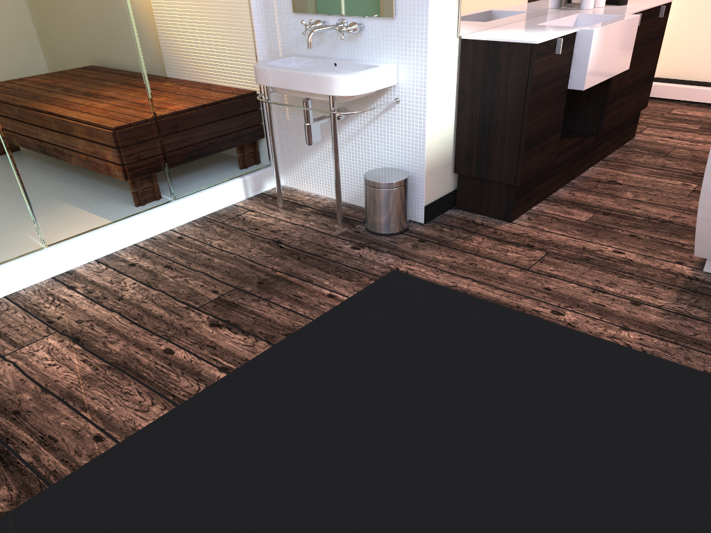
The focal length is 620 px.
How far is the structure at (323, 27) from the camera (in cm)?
275.6
